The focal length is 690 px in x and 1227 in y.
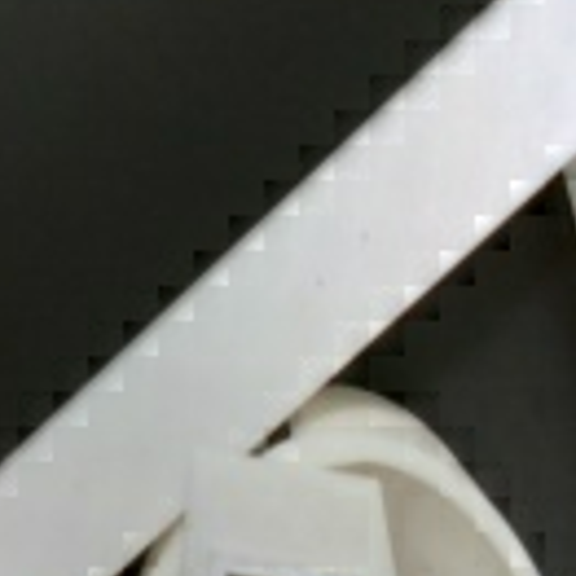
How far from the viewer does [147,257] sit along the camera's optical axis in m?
0.16

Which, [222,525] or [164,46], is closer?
[222,525]

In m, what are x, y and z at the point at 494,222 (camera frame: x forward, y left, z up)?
(0.135, -0.039, 0.007)

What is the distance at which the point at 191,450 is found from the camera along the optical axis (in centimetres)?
13.1

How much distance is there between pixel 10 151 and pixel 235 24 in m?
0.05

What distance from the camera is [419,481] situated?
0.15 m

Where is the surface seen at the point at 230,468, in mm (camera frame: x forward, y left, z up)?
(128, 11, -19)

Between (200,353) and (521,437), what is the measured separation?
0.266 feet

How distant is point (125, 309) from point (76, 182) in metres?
0.02

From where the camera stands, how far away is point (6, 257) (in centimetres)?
15.8

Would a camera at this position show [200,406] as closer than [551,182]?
Yes

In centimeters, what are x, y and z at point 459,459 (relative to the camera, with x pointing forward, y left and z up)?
(16.7, -4.0, -2.3)

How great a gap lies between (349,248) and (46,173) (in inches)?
2.86

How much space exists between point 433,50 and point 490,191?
0.115 feet

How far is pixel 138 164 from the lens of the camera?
15.9 cm

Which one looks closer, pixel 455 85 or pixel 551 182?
pixel 455 85

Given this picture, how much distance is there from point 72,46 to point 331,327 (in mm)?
72

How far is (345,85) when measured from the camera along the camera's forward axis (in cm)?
16.2

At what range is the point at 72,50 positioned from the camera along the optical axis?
0.16m

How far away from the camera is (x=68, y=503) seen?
130mm

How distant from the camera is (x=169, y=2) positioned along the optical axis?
15.9cm
